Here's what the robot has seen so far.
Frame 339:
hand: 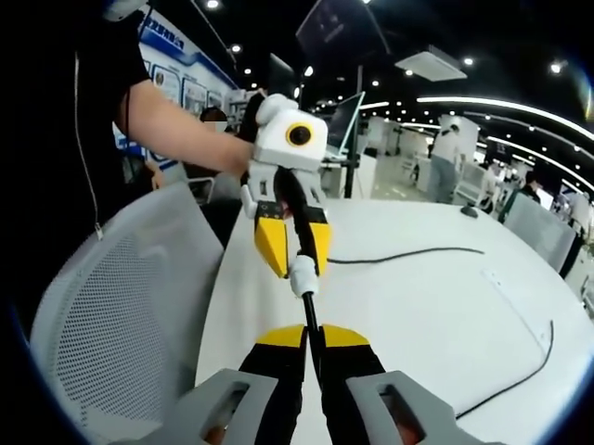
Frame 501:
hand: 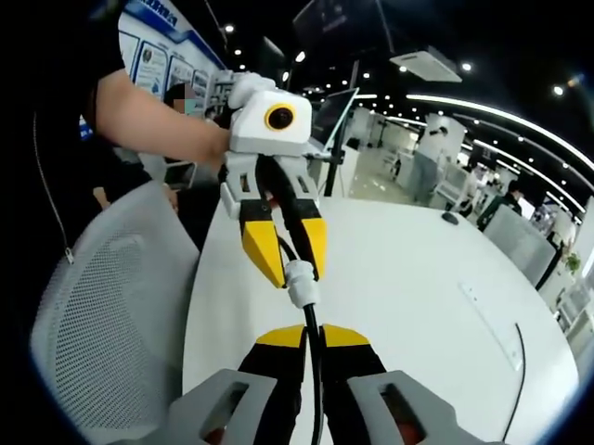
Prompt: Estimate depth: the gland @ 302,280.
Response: 12.4 cm

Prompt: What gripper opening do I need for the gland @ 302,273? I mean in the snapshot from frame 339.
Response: 2.0 cm

